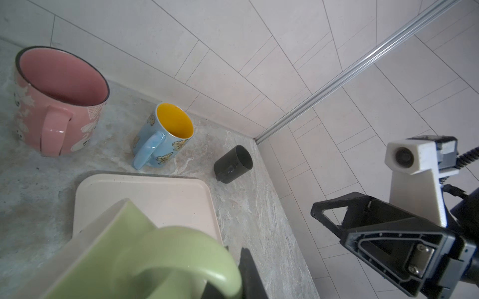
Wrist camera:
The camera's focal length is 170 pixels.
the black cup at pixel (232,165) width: 76 mm
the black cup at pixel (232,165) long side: 129 mm
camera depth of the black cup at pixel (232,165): 474 mm
